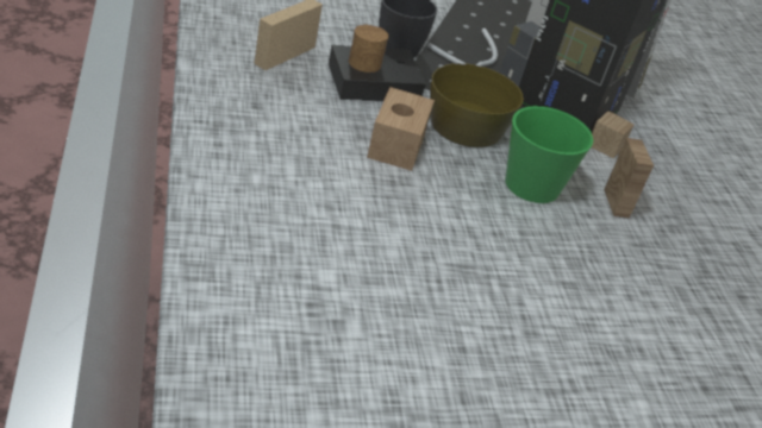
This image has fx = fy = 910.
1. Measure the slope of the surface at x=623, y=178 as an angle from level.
approx. 89°
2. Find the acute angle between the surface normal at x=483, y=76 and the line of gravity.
approx. 84°
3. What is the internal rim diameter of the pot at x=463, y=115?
approx. 10.7 centimeters
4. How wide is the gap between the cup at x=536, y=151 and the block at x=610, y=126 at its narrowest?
approx. 9.6 centimeters
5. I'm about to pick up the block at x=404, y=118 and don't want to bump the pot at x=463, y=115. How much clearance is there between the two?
approx. 0.7 centimeters
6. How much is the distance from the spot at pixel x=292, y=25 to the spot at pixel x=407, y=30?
approx. 15.2 centimeters
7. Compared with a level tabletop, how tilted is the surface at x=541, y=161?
approx. 80°
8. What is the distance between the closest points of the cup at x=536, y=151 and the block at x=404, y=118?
approx. 9.2 centimeters
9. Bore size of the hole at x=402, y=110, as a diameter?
approx. 2.6 centimeters
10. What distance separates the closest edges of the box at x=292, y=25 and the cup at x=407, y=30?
approx. 8.0 centimeters
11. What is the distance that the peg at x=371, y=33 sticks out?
approx. 4.2 centimeters
